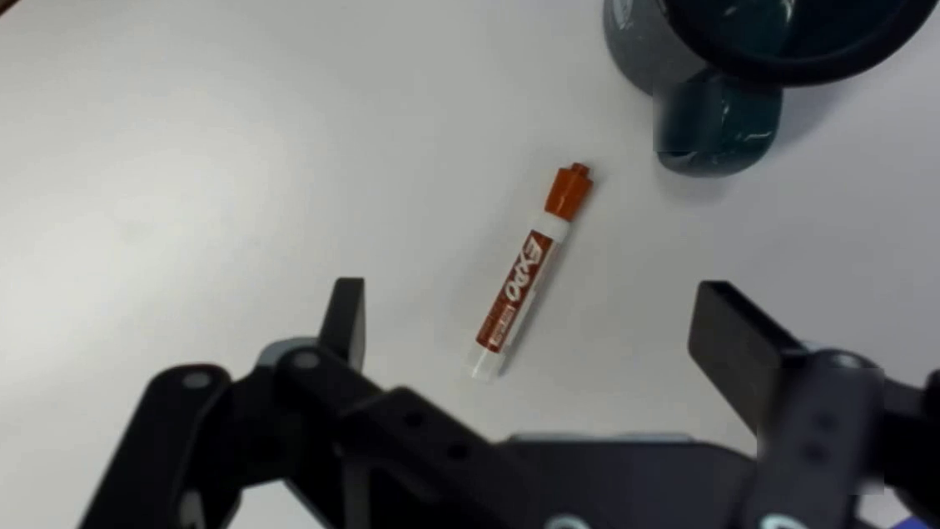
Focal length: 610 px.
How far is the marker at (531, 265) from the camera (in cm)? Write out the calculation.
True span ≈ 12.5 cm
Edges: (475, 378), (582, 165)
Span in the image = √((582 - 475)² + (378 - 165)²) = 238 px
Distance = focal length × true span / span in the image = 610 × 12.5 / 238 = 32.0 cm
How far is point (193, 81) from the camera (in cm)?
32.9
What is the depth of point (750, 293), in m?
0.32
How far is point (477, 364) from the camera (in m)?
0.33
